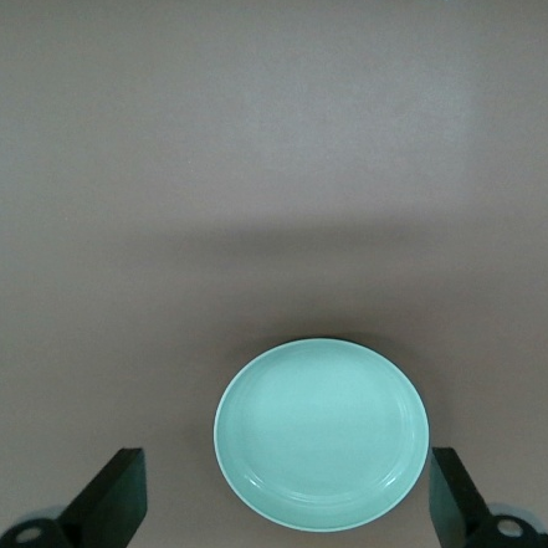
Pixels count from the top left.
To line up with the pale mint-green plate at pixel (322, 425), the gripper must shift right.
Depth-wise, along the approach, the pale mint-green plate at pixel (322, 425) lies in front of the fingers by 29 centimetres.
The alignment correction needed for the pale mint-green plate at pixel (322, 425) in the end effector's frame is 1 centimetre to the right and 11 centimetres down.
